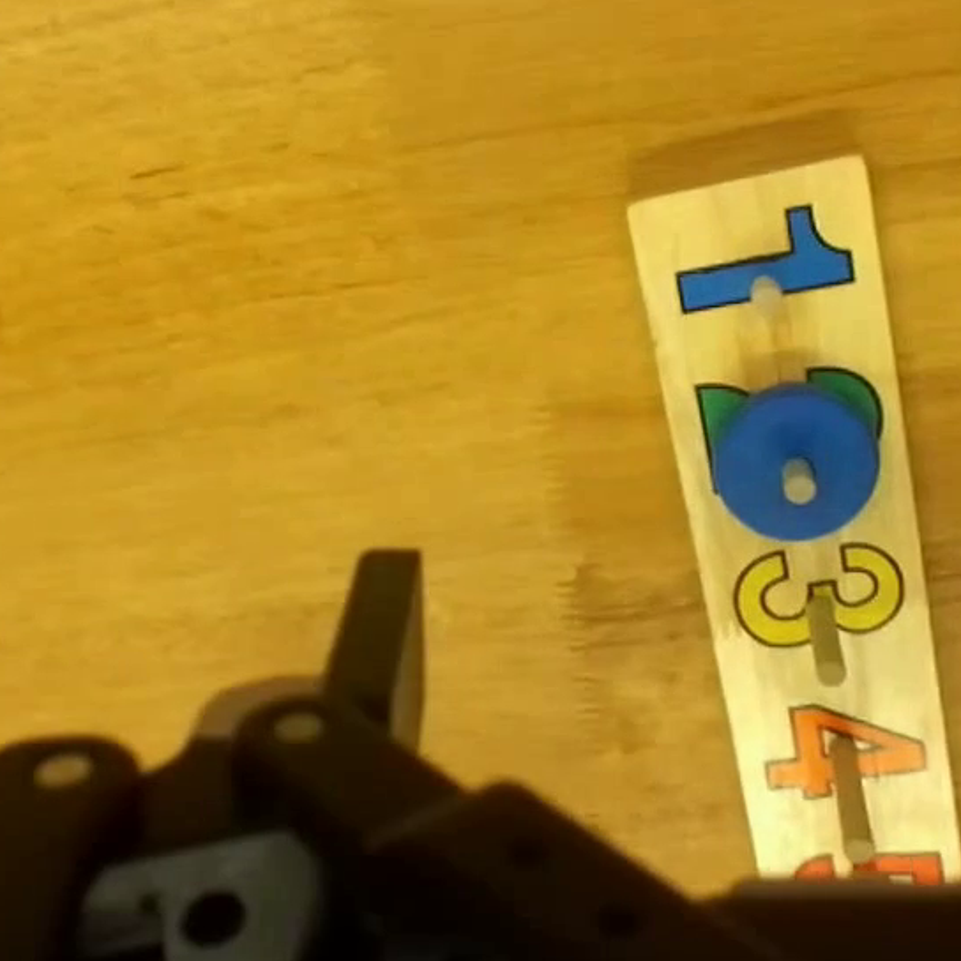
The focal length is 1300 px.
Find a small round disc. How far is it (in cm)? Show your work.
Position in the image: (797, 449)
Edges: (740, 521), (852, 408)
Size in pixels = sqrt((852 - 740)^2 + (521 - 408)^2) = 159 px
Physical size ≈ 3.7 cm
Depth = focal length * physical size / size in pixels = 1300 * 3.7 / 159 = 30.3 cm
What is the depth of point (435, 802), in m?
0.097
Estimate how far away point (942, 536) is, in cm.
32.0
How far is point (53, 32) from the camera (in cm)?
29.9
